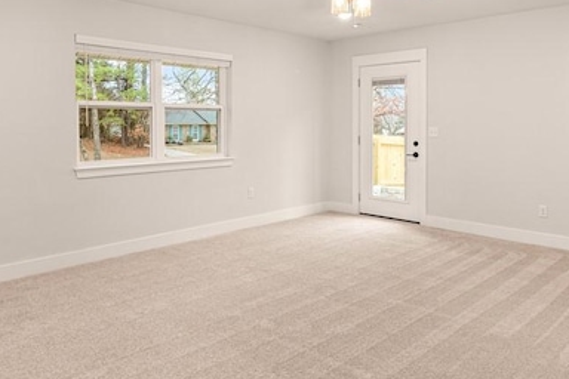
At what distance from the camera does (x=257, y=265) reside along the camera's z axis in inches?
174

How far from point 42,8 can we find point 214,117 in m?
2.11

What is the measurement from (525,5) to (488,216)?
225cm

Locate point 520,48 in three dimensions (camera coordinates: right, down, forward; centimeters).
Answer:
(249, -149, 508)

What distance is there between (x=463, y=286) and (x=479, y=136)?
2287 mm

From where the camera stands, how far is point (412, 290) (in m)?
3.73

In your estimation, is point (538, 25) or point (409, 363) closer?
point (409, 363)

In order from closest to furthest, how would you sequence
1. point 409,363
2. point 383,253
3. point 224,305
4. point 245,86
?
point 409,363
point 224,305
point 383,253
point 245,86

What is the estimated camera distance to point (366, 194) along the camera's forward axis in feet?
21.9

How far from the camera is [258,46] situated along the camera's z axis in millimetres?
5910

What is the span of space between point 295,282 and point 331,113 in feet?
11.6

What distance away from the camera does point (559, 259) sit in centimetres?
453

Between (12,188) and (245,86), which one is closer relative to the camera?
(12,188)

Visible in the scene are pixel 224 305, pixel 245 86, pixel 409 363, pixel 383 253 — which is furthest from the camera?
pixel 245 86

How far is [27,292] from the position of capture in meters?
3.78

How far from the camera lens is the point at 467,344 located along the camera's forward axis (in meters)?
2.84

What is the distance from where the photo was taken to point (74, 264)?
446 cm

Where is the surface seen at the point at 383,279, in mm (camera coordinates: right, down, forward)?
(800, 720, 4024)

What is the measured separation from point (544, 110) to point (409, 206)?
1933 millimetres

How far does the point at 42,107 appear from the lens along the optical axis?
420cm

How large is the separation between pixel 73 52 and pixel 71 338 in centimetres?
256

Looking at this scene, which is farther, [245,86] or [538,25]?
[245,86]

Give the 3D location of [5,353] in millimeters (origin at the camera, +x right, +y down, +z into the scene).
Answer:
(-1536, 896, 2804)
